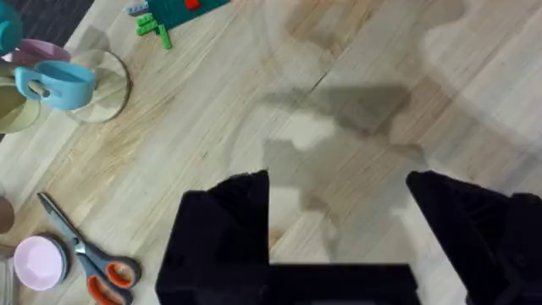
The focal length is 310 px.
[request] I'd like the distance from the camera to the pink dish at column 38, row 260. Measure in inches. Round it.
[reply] 18 inches
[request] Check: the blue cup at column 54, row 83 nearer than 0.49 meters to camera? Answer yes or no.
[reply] Yes
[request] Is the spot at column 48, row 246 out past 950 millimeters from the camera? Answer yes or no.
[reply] No
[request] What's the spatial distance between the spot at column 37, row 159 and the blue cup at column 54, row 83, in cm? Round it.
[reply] 21 centimeters
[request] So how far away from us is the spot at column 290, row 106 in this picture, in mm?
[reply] 389 millimeters
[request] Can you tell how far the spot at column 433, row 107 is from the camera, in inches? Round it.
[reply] 14 inches
